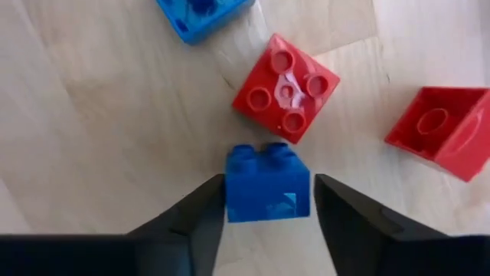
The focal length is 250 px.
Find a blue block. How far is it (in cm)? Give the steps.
Position in the image: (268, 173)
Opposite edges: (225, 184), (309, 179)
Span in pixels = sqrt((309 - 225)**2 + (184 - 179)**2) = 84 px
Physical span ~ 3.1 cm
Distance from the camera = focal length * physical span / span in pixels = 250 * 3.1 / 84 = 9.2 cm
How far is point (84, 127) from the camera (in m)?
0.113
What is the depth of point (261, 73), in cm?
9.2
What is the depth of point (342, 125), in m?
0.120
